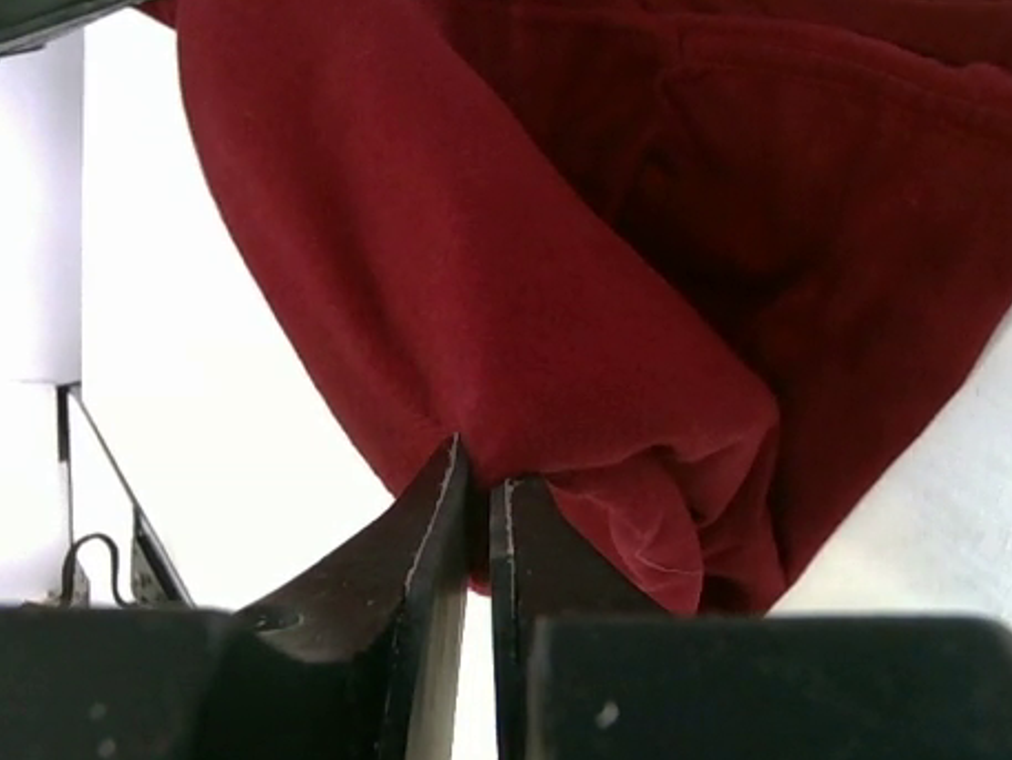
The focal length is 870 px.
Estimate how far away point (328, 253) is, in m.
0.173
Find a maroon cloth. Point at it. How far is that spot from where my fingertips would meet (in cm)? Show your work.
Where the fingertips would meet: at (486, 453), depth: about 14.9 cm
Maroon cloth: at (614, 189), depth: about 26.7 cm
Forward = object depth - fingertip depth = 26.7 - 14.9 = 11.8 cm
Right of the fingertips: about 3.4 cm
Down from the fingertips: about -6.8 cm
Distance = sqrt(forward^2 + right^2 + down^2) = sqrt(11.8^2 + 3.4^2 + (-6.8)^2) = 14.0 cm
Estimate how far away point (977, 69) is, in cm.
18.6
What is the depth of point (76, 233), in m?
0.827
